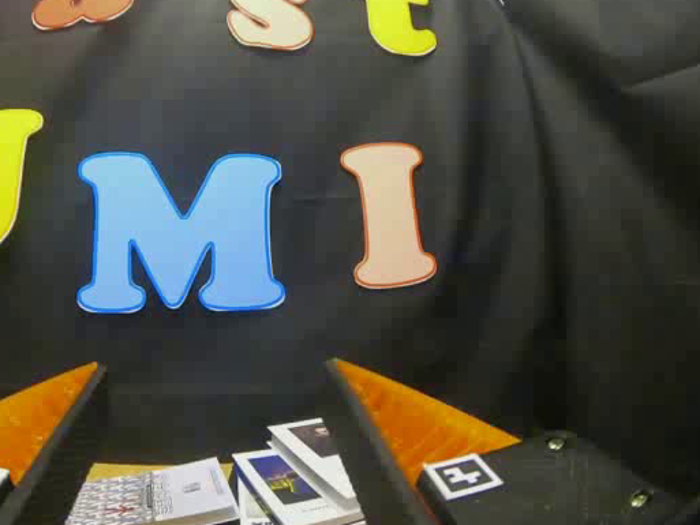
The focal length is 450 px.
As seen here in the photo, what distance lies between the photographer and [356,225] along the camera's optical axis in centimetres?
81.8

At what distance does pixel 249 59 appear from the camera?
0.752m

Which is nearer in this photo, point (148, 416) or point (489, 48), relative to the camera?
point (148, 416)

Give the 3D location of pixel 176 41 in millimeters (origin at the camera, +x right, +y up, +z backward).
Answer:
(-310, 481, -705)

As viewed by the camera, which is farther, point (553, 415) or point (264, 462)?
point (553, 415)

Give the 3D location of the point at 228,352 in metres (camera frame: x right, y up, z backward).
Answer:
(-0.199, -0.182, -0.739)

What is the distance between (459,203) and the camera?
852 mm

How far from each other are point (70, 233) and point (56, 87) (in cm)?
32.5

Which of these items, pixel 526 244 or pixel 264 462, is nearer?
pixel 264 462

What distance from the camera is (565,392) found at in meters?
0.767

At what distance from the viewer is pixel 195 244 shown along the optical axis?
28.13 inches

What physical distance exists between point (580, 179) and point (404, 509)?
0.820 metres

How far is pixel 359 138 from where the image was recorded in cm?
81.5

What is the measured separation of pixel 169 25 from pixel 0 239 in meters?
0.577

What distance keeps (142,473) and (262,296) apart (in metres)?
0.395

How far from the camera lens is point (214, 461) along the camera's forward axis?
59.1 cm

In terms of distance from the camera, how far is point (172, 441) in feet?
2.309

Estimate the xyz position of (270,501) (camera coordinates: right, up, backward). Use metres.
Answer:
(-0.071, -0.353, -0.492)

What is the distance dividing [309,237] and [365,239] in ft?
0.342

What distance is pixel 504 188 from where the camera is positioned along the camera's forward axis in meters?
0.843

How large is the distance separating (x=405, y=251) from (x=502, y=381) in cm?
36.5
